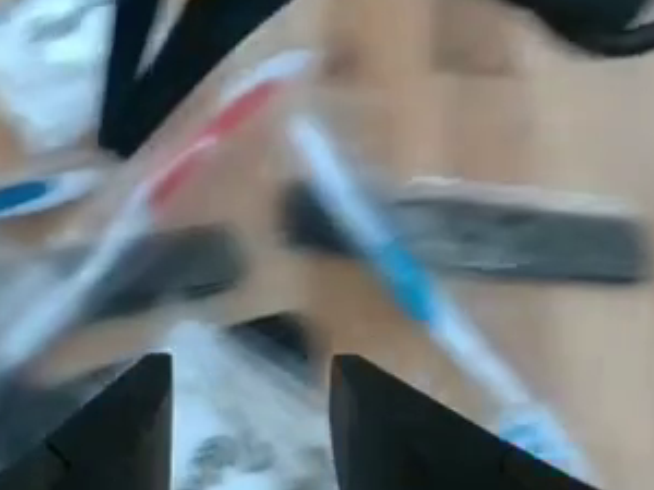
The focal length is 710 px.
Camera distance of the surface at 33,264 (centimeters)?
23.4

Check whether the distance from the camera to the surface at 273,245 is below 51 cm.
Yes.

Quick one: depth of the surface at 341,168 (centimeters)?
26.9

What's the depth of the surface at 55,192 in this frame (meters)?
0.250

